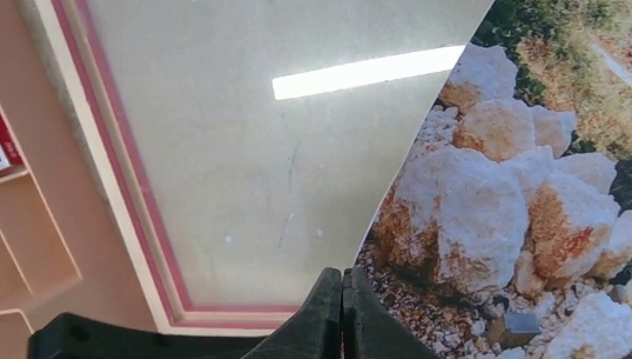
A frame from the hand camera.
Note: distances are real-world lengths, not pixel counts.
The distance from the spot at pixel (85, 108) to the spot at pixel (457, 313) is 283 mm.
Checking the spot at pixel (457, 313) against the spot at pixel (85, 108), the one with less depth is the spot at pixel (457, 313).
The real-world distance between the spot at pixel (504, 185) and the spot at pixel (136, 250) is approximately 282 mm.
In the comparison between the spot at pixel (136, 250) and the spot at pixel (626, 113), the closer to the camera is the spot at pixel (626, 113).
The distance from the camera to the spot at pixel (89, 235) is 375 mm.
Of the two, the spot at pixel (168, 193) and the spot at pixel (504, 185), the farther is the spot at pixel (168, 193).
The vector from the spot at pixel (168, 193) to the spot at pixel (89, 235) has a length of 70 mm.
